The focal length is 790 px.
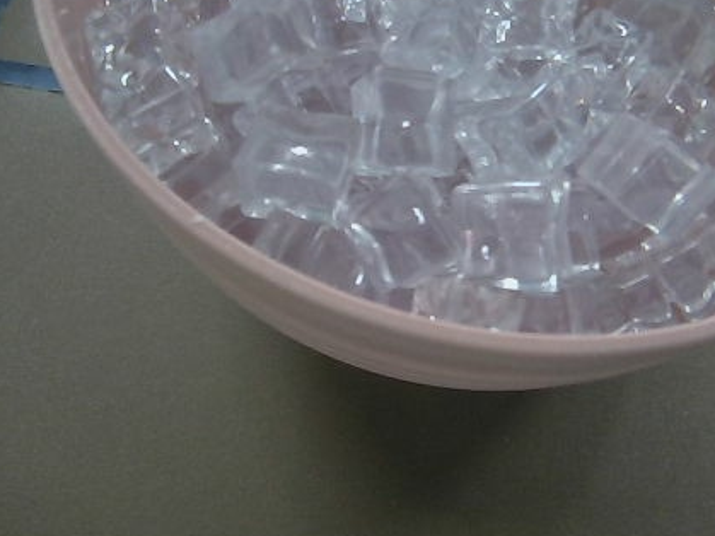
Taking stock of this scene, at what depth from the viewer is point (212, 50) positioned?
0.196 metres

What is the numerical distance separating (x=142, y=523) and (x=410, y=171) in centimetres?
11.1

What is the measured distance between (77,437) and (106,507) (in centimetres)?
2.0

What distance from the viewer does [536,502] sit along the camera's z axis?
214 mm

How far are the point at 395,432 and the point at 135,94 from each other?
0.112m

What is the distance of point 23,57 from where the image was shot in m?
0.269

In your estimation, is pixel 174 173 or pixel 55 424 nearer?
pixel 174 173

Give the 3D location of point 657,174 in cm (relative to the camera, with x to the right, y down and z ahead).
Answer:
(7.4, -2.3, 19.3)

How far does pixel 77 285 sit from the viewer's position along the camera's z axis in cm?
23.1

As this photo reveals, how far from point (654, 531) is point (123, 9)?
0.190 meters

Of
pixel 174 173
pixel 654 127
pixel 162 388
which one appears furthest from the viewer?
pixel 162 388

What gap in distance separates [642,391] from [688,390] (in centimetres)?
1.4

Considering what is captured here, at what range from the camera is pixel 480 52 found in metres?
0.205

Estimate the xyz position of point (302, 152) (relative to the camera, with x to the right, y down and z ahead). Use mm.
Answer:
(-13, -27, 186)

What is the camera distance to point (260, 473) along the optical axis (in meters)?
0.211

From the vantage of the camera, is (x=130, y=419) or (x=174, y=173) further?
(x=130, y=419)

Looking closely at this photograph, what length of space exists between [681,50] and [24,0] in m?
0.220

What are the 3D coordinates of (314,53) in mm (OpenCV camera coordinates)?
(-11, -55, 204)

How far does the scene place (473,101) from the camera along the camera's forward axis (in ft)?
0.649

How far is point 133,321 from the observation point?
0.228 meters

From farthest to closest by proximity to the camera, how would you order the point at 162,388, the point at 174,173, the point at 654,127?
1. the point at 162,388
2. the point at 654,127
3. the point at 174,173

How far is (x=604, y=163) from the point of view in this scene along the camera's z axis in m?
0.193

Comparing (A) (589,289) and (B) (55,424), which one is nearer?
(A) (589,289)
